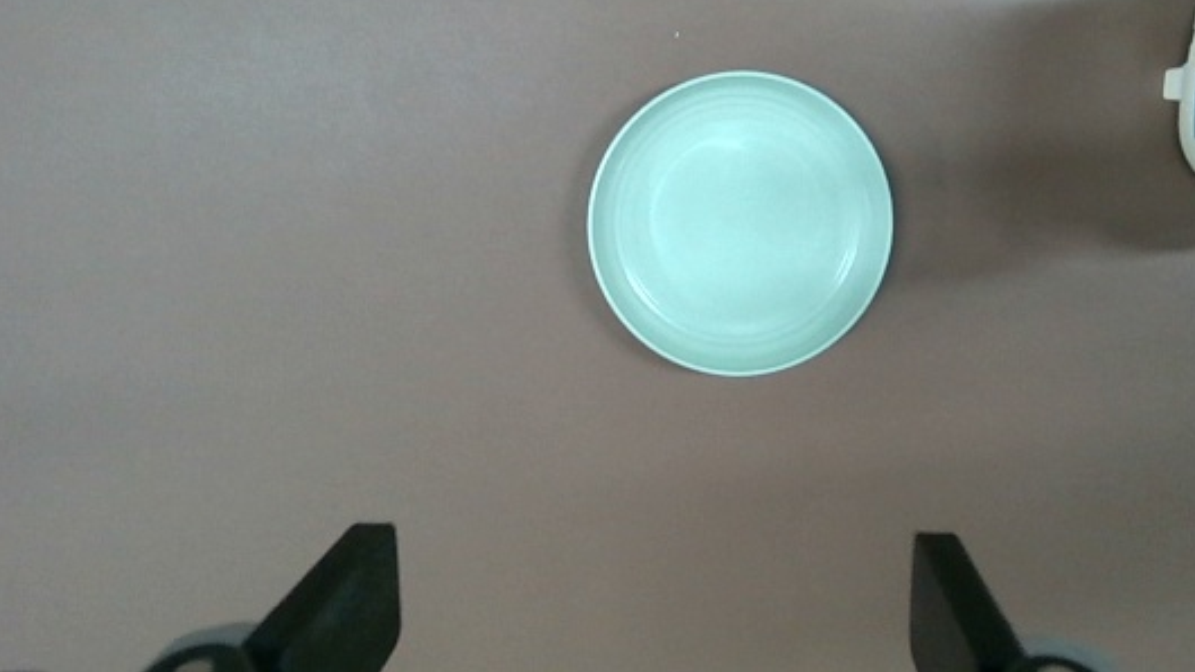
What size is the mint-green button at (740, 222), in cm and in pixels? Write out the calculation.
Real size ≈ 19.1 cm
Endpoints: (740, 73), (740, 375)
Size in the image = 375 − 73 = 302 px
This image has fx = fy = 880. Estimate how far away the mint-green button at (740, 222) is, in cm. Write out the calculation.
Depth = focal length × real size ÷ size in the image = 880 × 19.1 ÷ 302 = 55.7 cm
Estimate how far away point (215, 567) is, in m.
0.598
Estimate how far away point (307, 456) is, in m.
0.585
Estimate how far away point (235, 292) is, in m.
0.566
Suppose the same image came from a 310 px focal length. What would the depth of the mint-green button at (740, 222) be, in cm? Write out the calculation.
Depth = focal length × real size ÷ size in the image = 310 × 19.1 ÷ 302 = 19.6 cm
